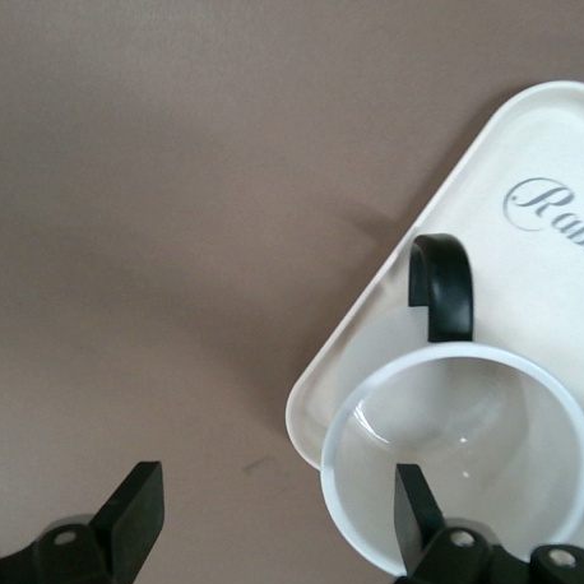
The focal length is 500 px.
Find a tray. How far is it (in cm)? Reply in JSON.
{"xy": [580, 216], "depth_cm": 23.1}
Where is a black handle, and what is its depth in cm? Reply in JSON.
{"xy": [439, 262], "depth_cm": 17.4}
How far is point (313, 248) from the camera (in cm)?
24.6
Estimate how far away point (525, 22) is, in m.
0.216
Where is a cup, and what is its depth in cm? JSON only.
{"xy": [499, 436], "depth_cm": 24.2}
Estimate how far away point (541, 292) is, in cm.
24.1
